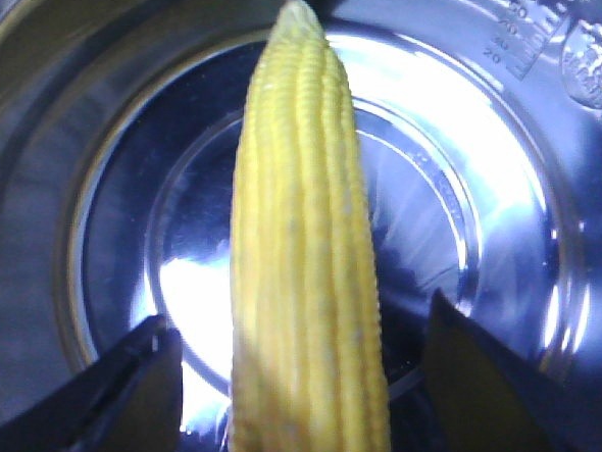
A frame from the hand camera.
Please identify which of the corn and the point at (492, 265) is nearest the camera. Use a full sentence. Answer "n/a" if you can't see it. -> Between the corn and the point at (492, 265), the one closer to the camera is the corn.
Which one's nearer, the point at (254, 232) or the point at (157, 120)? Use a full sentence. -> Between the point at (254, 232) and the point at (157, 120), the one more in the foreground is the point at (254, 232).
